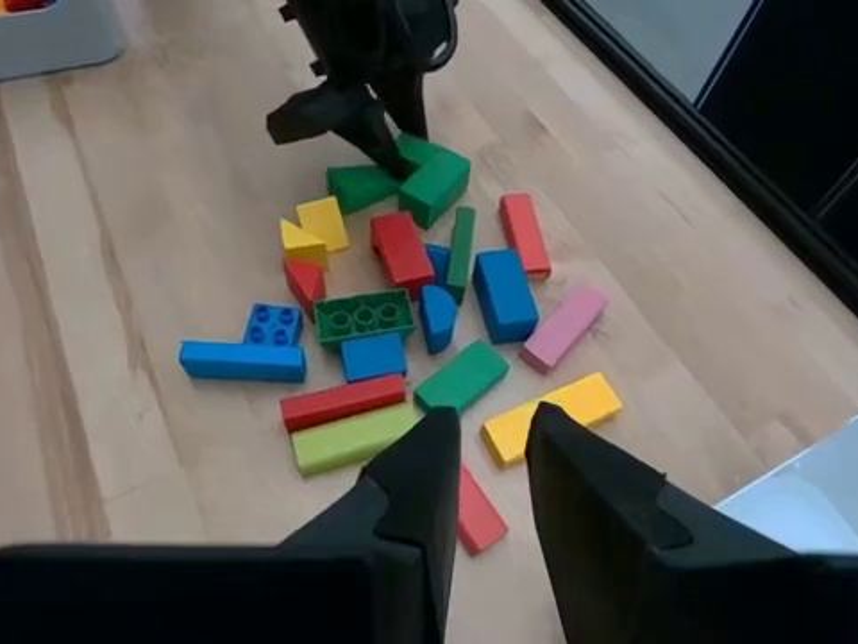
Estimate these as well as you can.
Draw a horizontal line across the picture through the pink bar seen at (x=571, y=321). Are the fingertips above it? no
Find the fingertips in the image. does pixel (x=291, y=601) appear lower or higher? lower
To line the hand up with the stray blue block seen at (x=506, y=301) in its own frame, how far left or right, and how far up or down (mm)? right: 31 millimetres, then down: 68 millimetres
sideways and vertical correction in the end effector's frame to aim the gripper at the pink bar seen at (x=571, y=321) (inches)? right: 3.1 inches, then down: 3.4 inches
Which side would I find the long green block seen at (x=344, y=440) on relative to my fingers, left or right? left
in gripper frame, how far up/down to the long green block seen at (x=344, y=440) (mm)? down: 131 millimetres
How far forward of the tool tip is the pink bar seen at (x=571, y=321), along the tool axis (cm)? 28.8 centimetres
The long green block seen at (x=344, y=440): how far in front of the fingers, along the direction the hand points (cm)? 20.4 centimetres
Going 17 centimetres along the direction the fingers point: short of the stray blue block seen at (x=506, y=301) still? yes
